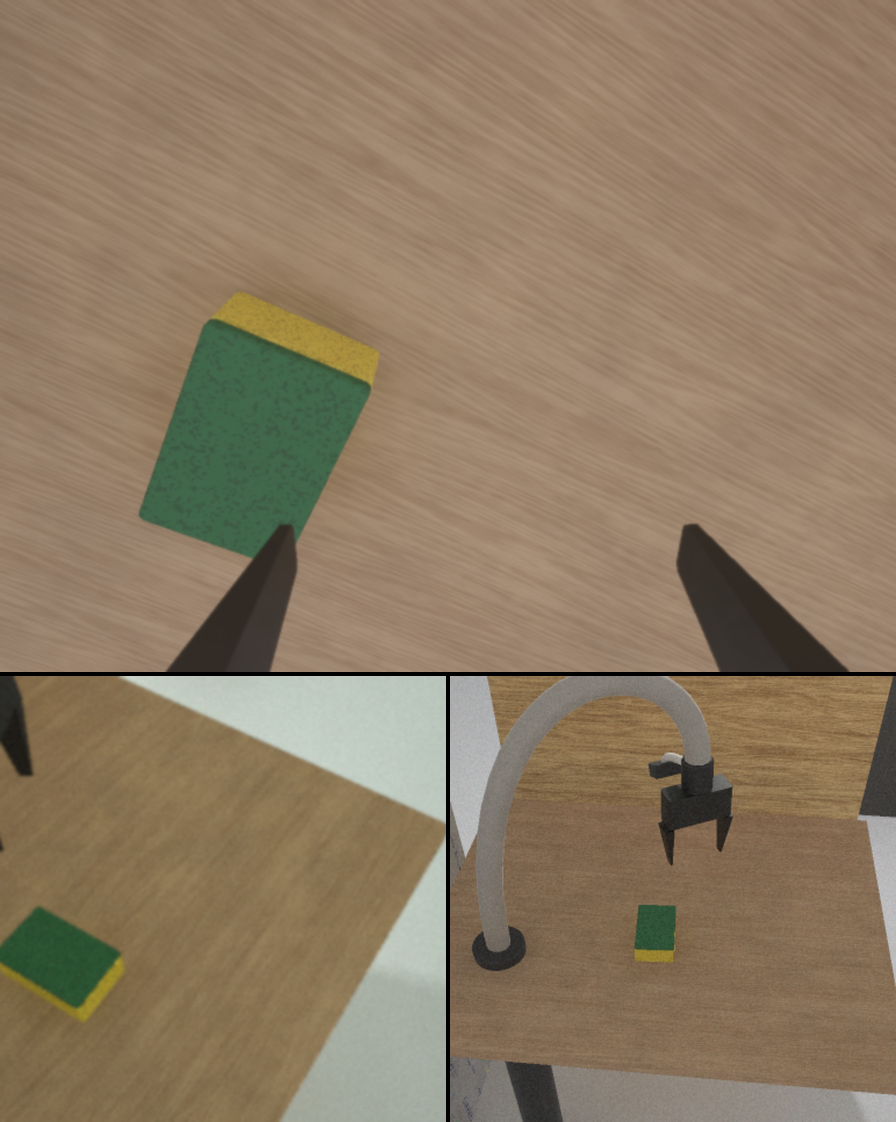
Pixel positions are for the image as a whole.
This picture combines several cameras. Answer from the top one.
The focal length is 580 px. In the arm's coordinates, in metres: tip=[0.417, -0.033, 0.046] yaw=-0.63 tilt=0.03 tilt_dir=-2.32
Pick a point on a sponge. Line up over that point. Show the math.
Sponge: pixel (257, 426)
Going straight down, the gripper lands at: (469, 329)
Error right in the image: about -0.085 m
Error up in the image: about -0.026 m
Image right, in the arm's axes = (cos(yaw), sin(yaw)) = (cos(-0.63), sin(-0.63)) = (0.808, -0.589)
Image up, in the arm's axes = (-sin(yaw), cos(yaw)) = (0.589, 0.808)
Move = error right * image right + error up * image up = -0.085 * (0.808, -0.589) + (-0.026) * (0.589, 0.808) = (-0.084, 0.029) m
New position = tip + move = (0.417, -0.033) + (-0.084, 0.029) = (0.333, -0.004) m
Length of the move = sqrt((-0.084)^2 + 0.029^2) = 0.089 m
Lined up to begin with (within 0.02 m)? 0.089 >= 0.02, so no
